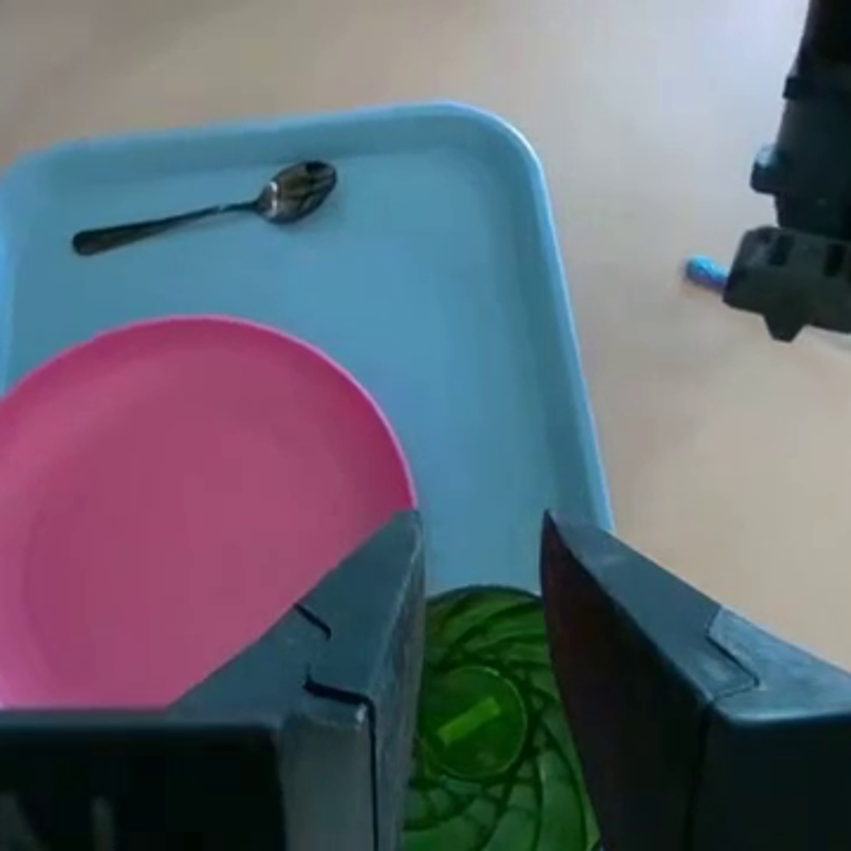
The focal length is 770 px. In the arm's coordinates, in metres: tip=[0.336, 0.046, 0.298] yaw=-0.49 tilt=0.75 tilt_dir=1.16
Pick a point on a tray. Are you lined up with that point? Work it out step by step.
Tray: pixel (412, 280)
Spot straight below the gripper: (485, 686)
Error right in the image ≈ -0.038 m
Error up in the image ≈ 0.236 m
Image right, in the arm's axes = (cos(yaw), sin(yaw)) = (cos(-0.49), sin(-0.49)) = (0.882, -0.471)
Image up, in the arm's axes = (-sin(yaw), cos(yaw)) = (0.471, 0.882)
Move = error right * image right + error up * image up = -0.038 * (0.882, -0.471) + 0.236 * (0.471, 0.882) = (0.078, 0.226) m
New position = tip + move = (0.336, 0.046) + (0.078, 0.226) = (0.414, 0.272) m
Length of the move = sqrt(0.078^2 + 0.226^2) = 0.239 m
Lined up (within 0.02 m)? 0.239 >= 0.02, so no
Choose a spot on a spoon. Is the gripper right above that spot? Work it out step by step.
Spoon: pixel (301, 185)
Spot straight below the gripper: (485, 686)
Error right in the image ≈ -0.109 m
Error up in the image ≈ 0.299 m
Image right, in the arm's axes = (cos(yaw), sin(yaw)) = (cos(-0.49), sin(-0.49)) = (0.882, -0.471)
Image up, in the arm's axes = (-sin(yaw), cos(yaw)) = (0.471, 0.882)
Move = error right * image right + error up * image up = -0.109 * (0.882, -0.471) + 0.299 * (0.471, 0.882) = (0.045, 0.315) m
New position = tip + move = (0.336, 0.046) + (0.045, 0.315) = (0.381, 0.361) m
Length of the move = sqrt(0.045^2 + 0.315^2) = 0.318 m
Lined up (within 0.02 m)? 0.318 >= 0.02, so no
